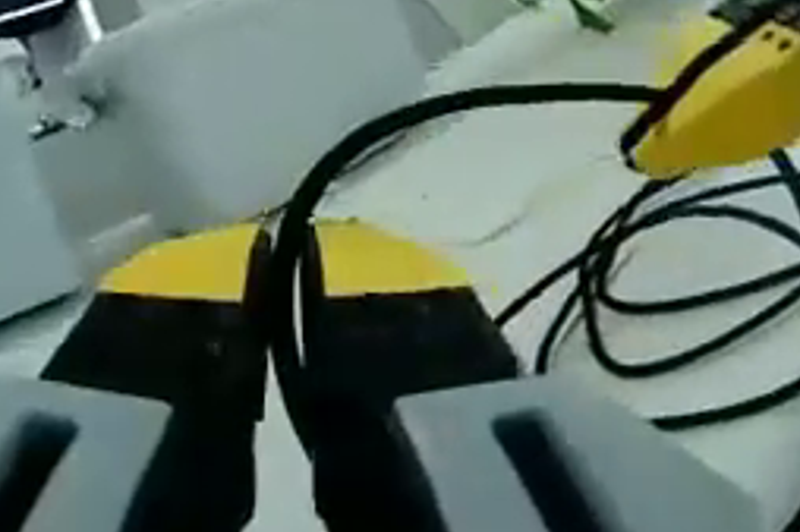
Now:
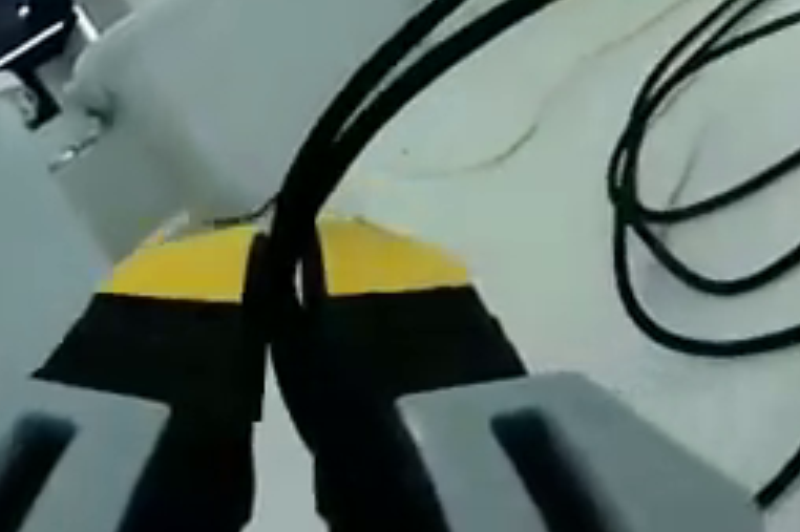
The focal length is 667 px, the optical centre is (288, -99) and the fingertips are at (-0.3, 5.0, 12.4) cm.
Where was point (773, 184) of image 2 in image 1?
[699, 306]
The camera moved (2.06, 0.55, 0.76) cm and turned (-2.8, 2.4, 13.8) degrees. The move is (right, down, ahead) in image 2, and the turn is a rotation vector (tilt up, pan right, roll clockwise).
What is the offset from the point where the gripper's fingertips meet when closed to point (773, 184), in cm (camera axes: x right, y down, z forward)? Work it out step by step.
Match in image 1: (699, 306)
Lens distortion: too large to triangulate
Depth ≈ 16.7 cm
Right of the camera ≈ 16.6 cm
Down from the camera ≈ 9.6 cm
Offset = (right, down, depth) - fingertips = (16.6, 9.6, 16.7) - (-0.3, 5.0, 12.4) = (16.9, 4.6, 4.3) cm
Between the fingers? no
